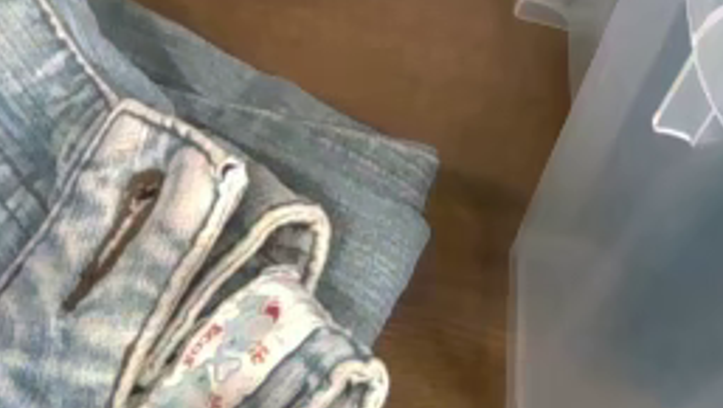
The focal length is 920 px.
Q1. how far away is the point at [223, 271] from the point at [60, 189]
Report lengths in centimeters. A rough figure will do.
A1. 4

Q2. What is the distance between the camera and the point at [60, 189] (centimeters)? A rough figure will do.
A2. 18

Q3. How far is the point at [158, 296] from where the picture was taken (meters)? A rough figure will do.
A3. 0.16

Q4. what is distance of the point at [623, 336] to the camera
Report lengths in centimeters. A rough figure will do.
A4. 19

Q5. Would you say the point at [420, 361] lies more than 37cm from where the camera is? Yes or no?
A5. No

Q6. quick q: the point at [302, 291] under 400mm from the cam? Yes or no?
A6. Yes

